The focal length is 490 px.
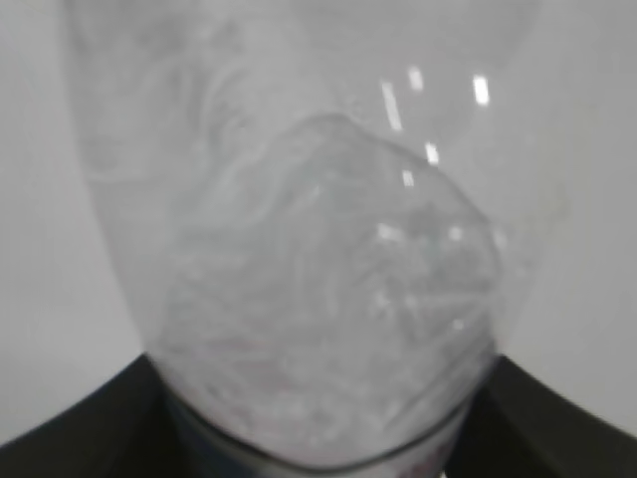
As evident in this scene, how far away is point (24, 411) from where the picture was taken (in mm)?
297

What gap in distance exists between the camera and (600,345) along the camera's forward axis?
0.904 ft

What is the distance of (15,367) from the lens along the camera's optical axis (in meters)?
0.30

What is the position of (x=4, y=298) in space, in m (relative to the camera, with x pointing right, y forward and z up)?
(-0.194, 0.302, -0.047)

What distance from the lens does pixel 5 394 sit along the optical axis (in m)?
0.30

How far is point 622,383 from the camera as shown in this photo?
10.64 inches

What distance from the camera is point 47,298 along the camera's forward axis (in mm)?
297

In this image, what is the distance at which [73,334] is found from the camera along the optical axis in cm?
29.2

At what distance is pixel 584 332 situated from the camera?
0.910 feet

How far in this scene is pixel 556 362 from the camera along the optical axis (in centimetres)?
27.9
